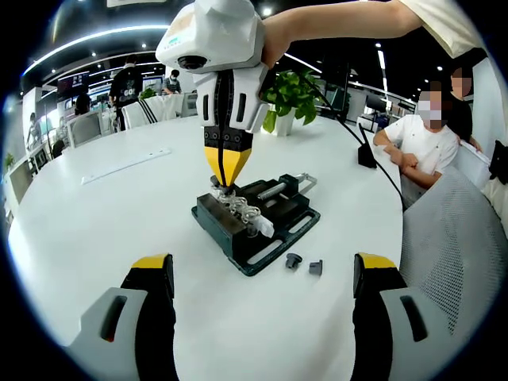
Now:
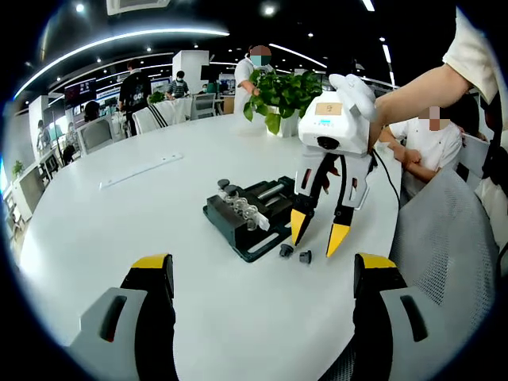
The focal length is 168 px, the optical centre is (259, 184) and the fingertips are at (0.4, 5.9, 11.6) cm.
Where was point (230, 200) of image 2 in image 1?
[225, 200]
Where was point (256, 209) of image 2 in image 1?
[259, 211]
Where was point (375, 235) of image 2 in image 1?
[382, 240]
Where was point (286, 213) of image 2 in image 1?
[290, 217]
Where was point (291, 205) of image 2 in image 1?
[296, 206]
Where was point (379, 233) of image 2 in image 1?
[386, 238]
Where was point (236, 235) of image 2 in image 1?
[233, 243]
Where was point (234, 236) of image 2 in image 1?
[231, 244]
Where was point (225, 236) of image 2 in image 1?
[219, 243]
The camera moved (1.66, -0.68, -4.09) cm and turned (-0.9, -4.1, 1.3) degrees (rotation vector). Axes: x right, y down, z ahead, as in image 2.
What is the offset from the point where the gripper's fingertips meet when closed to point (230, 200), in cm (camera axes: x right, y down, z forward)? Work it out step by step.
In image 1: (225, 200)
Lens distortion: small
With the camera's turn undone = (225, 200) rotated by (0.9, 4.1, -1.3) degrees = (238, 198)
Parallax in x = 238 - 230 = 8 px, too small to triangulate
Depth by eye: about 24.1 cm
Right of the camera = (x - centre x) * depth / focal length = (230 - 259) * 24.1 / 168 = -4.2 cm
Down from the camera = (y - centre y) * depth / focal length = (200 - 184) * 24.1 / 168 = 2.3 cm
Offset = (right, down, depth) - fingertips = (-4.2, 2.3, 24.1) - (0.4, 5.9, 11.6) = (-4.6, -3.6, 12.5) cm
Would closing now pinch that exact spot? no
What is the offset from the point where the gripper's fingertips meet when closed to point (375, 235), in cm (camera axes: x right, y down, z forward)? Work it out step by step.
In image 1: (382, 240)
Lens distortion: too large to triangulate
Depth by eye: about 23.9 cm
Right of the camera: about 20.5 cm
Down from the camera: about 9.1 cm
Offset = (right, down, depth) - fingertips = (20.5, 9.1, 23.9) - (0.4, 5.9, 11.6) = (20.1, 3.2, 12.3) cm
Would closing now pinch that exact spot? no
